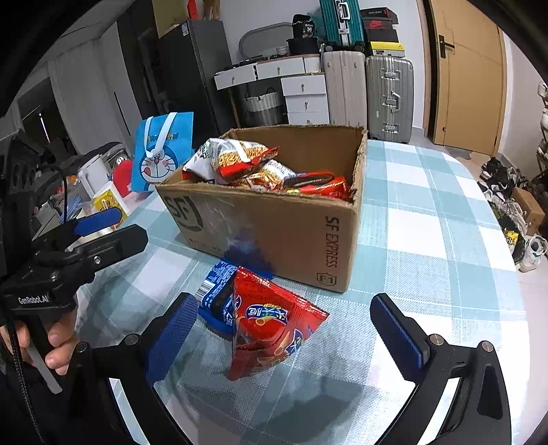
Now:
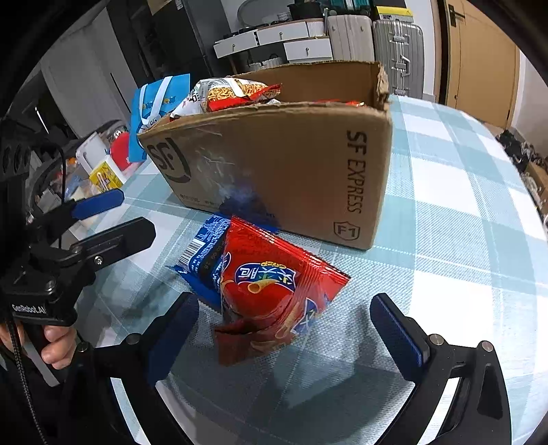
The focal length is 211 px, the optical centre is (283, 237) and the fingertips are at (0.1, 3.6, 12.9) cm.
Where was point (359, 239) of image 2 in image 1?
[336, 284]
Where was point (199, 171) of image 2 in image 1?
[211, 225]
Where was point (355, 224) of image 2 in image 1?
[332, 274]
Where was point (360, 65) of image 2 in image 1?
[347, 130]
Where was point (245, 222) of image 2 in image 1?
[249, 271]
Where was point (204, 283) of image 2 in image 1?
[215, 316]
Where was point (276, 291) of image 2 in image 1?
[274, 324]
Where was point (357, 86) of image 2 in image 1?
[342, 150]
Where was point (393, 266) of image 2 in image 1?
[364, 304]
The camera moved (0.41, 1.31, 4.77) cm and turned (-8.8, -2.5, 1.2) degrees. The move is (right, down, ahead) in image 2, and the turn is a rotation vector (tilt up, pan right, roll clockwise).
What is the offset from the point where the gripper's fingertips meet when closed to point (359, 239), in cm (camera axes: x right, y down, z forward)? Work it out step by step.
Match in image 1: (336, 284)
Lens distortion: small
Without the rotation = (336, 284) rotated by (8.8, 2.5, -1.2) degrees = (345, 250)
Shift in x = 345 - 359 = -14 px
Pixels from centre = 345 - 283 = 62 px
Depth = (focal length * move right - pixels from centre * move ahead) / shift = (211 * 0.41 - 62 * 4.77) / (-14) = (86.51 - 295.74) / (-14) = -209.23 / (-14) = 14.9 cm
Right of the camera ~ 5.6 cm
Down from the camera ~ 0.1 cm
From the fingertips = (right, down, depth) - fingertips = (5.6, 0.1, 14.9) - (0.1, 3.6, 12.9) = (5.5, -3.5, 2.0) cm
Would closing now pinch that exact spot? no
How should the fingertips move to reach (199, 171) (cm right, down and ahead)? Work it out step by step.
Match in image 1: (211, 225)
Lens distortion: too large to triangulate
Estimated depth ~ 16.1 cm
Right of the camera ~ -7.1 cm
Down from the camera ~ -5.5 cm
From the fingertips = (right, down, depth) - fingertips = (-7.1, -5.5, 16.1) - (0.1, 3.6, 12.9) = (-7.2, -9.1, 3.2) cm
Would closing now pinch that exact spot? no
